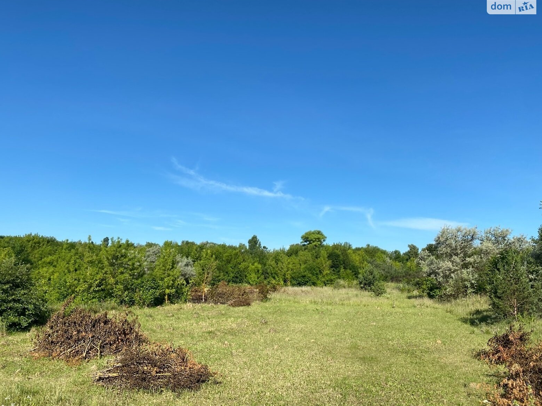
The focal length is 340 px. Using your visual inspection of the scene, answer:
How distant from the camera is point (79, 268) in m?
30.9

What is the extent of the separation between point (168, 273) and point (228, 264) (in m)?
21.6

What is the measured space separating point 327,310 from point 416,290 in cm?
1998

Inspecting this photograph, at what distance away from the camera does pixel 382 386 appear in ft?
29.4

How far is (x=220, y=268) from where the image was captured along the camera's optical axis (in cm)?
5020

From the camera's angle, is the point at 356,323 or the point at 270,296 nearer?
the point at 356,323

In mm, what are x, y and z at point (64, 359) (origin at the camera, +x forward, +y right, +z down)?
(11003, -6788, 5168)

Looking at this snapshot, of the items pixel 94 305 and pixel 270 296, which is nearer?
pixel 94 305

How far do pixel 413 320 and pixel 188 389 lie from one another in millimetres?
16323

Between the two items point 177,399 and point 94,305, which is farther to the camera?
point 94,305

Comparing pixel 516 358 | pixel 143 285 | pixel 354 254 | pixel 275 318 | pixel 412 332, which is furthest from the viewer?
pixel 354 254

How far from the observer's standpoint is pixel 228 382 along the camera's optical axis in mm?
9211

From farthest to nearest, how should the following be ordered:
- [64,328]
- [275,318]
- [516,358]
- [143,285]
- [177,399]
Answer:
[143,285], [275,318], [64,328], [516,358], [177,399]

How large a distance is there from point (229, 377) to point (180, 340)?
19.0ft

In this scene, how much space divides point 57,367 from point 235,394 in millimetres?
5984

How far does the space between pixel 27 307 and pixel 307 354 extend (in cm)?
1336

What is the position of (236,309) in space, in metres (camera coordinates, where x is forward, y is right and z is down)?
(25.51, -2.63, 8.20)

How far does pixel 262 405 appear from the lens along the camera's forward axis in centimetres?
762

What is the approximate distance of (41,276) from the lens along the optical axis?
1227 inches

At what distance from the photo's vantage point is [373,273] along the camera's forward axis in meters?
42.8

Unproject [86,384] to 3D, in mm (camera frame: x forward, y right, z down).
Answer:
(8636, -4756, 4698)

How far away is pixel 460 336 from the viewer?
15.4 m

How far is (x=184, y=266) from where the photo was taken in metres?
42.3
